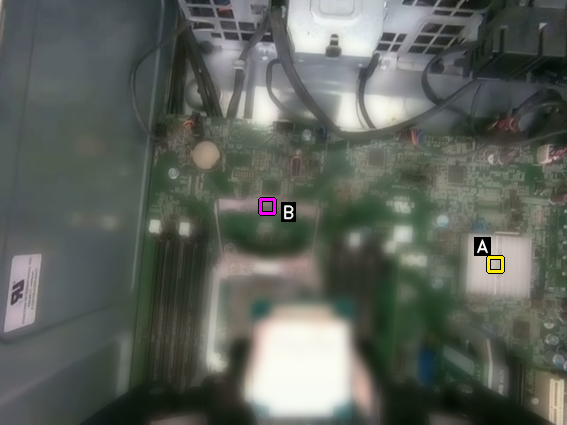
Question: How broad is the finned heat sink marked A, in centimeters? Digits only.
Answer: 4.7

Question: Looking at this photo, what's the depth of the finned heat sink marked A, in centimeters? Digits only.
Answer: 23.6

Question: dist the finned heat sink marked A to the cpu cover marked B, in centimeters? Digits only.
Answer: 16.1

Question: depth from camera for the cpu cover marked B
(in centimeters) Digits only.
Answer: 25.3

